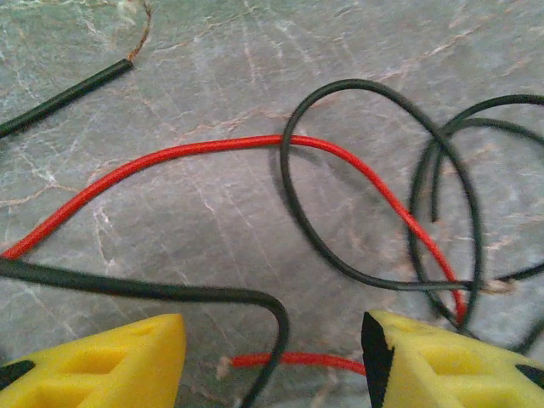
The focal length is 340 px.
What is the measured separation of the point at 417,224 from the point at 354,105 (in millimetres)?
52

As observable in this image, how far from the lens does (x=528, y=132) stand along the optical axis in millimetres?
150

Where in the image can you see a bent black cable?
[274,310]

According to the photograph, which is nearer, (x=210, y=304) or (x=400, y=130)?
(x=210, y=304)

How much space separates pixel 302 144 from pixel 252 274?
48mm

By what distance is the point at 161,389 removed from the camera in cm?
7.8

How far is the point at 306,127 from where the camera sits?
0.403 ft

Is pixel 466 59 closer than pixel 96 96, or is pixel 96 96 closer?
pixel 96 96

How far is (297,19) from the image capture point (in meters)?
0.127

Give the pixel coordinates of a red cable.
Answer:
(212,146)

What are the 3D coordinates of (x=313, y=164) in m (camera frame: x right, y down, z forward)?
(0.017, -0.015, 0.122)

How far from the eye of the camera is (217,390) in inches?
4.12

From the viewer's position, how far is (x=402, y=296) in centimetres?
12.6

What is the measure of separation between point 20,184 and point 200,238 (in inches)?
2.12

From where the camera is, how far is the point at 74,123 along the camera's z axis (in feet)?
0.333

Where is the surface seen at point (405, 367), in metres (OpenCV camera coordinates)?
(0.026, 0.031, 0.064)

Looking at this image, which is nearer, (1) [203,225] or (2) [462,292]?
(1) [203,225]

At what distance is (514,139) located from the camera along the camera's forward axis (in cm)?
15.1

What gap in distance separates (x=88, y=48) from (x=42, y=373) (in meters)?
0.093
